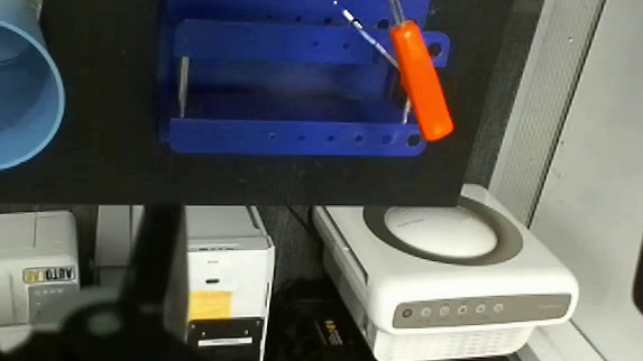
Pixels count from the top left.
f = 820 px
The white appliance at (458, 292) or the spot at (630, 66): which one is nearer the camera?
the white appliance at (458, 292)
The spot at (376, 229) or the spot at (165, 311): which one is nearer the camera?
the spot at (165, 311)
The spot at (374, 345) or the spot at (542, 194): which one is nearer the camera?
the spot at (374, 345)
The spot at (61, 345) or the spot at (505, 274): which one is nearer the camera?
the spot at (61, 345)
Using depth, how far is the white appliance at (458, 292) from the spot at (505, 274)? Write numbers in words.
ten centimetres
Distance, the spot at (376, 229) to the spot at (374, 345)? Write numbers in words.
twenty-three centimetres
